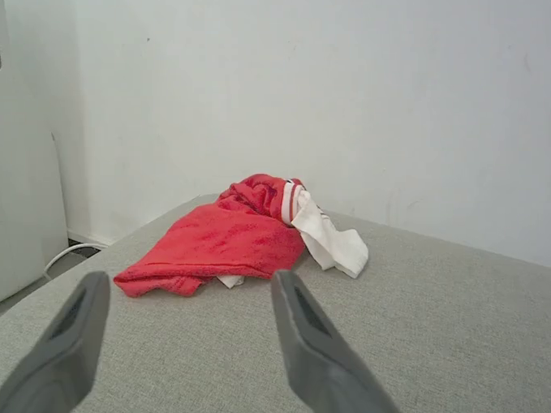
Using depth, how far is the spot at [263, 255] from the spot at [33, 258]?
=> The distance is about 84.4 centimeters.
I want to know how far the spot at [468, 197] is from the camera.
=> That's 72.3 centimeters.
Along the optical axis, what's the offset from the spot at [406, 237] to the spot at [457, 170]?
=> Looks like 16.8 centimeters.
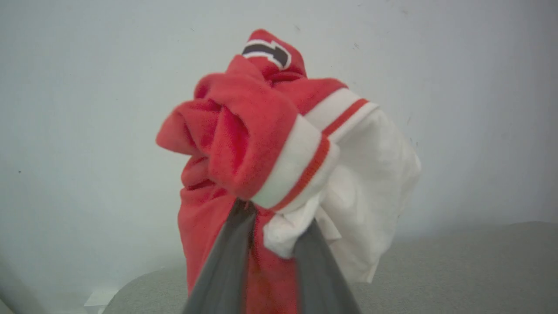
Using depth, how far is the spot at [387, 20] from the spot at [478, 279]?
=> The distance is about 53.7 centimeters.
I want to know how far the spot at [345, 39] is from the camera.
=> That's 42.9 centimeters.
Along the optical axis, what's the offset from the spot at [478, 279] to the spot at [438, 48]?
=> Looks like 6.4 centimeters.
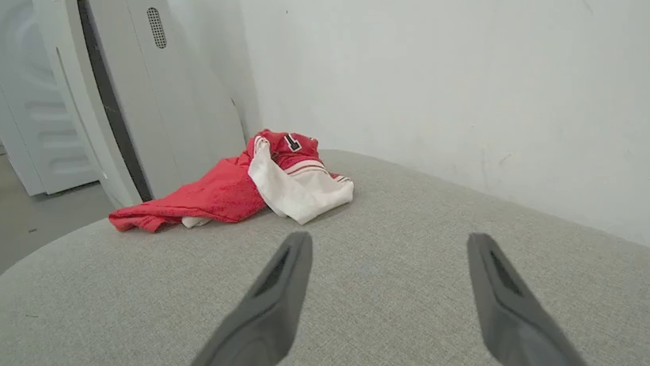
Using depth, how far is the spot at [241, 98] from the spot at [301, 154]?
=> The distance is about 83.8 centimeters.
I want to know how far the spot at [401, 181] is from the camera.
=> That's 52.9 centimeters.
Along the optical axis, what's the offset from the spot at [468, 325] to the spot at [124, 195]?
=> Looks like 88.7 centimeters.
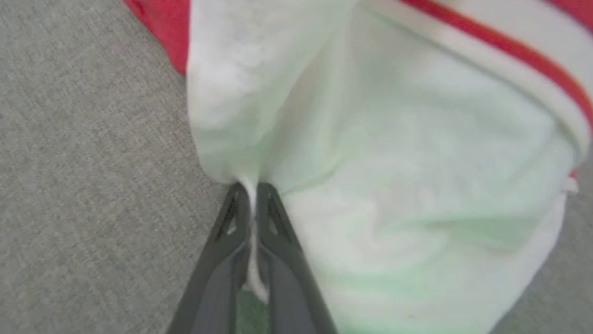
Using depth, how far is the spot at [140, 172] from the white sleeve near [392, 146]?
=> The distance is about 7.7 centimeters.
I want to know how far the spot at [233, 124] is from the camera.
=> That's 7.7 centimeters.
